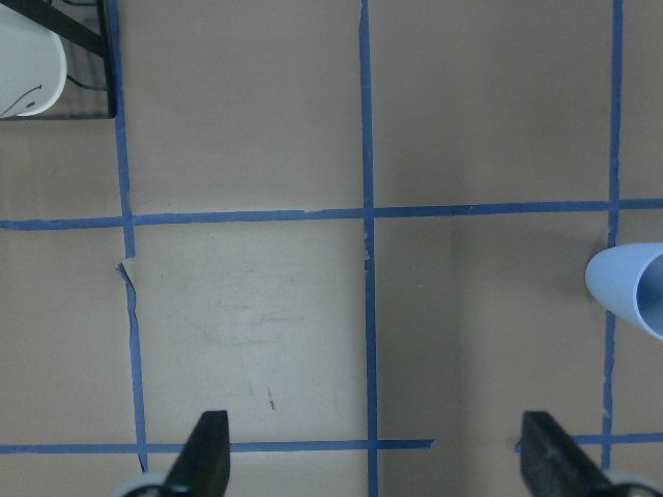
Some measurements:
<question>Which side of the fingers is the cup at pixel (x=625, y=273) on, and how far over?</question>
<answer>Around 8.8 inches to the right.</answer>
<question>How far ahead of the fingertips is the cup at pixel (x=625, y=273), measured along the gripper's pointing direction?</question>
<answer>About 9.3 inches along the axis.</answer>
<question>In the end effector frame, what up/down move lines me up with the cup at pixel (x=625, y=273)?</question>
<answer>Just 0.5 inches up.</answer>
